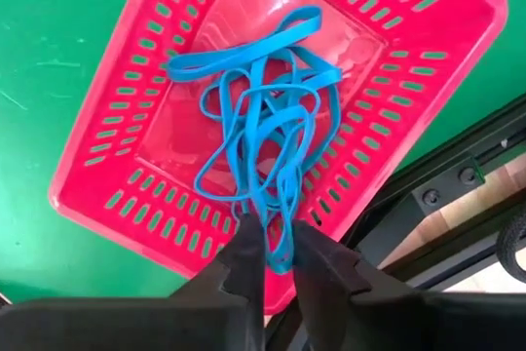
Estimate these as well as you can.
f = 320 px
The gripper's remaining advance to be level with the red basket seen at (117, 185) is 5.1 cm.
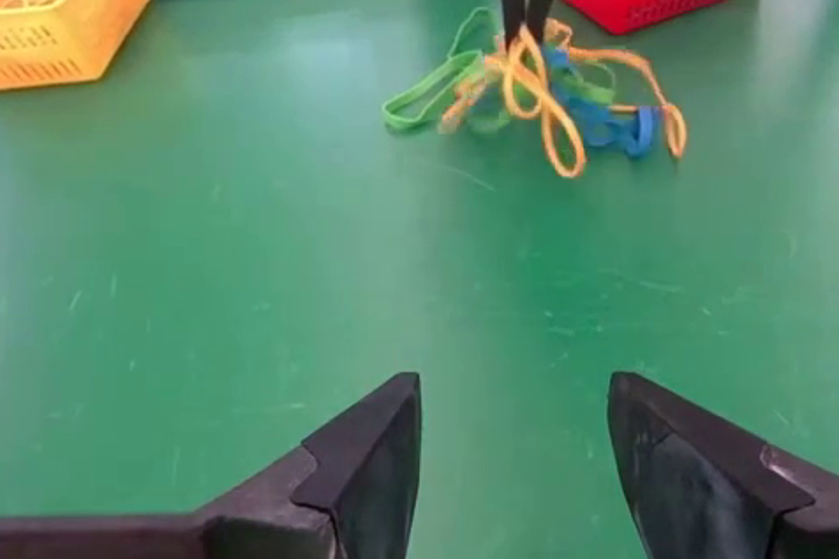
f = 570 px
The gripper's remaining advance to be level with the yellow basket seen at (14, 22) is 29.2 cm.
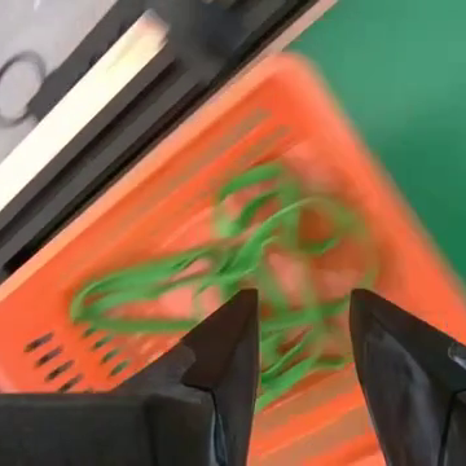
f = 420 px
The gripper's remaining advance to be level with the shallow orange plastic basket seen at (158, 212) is 5.4 cm.
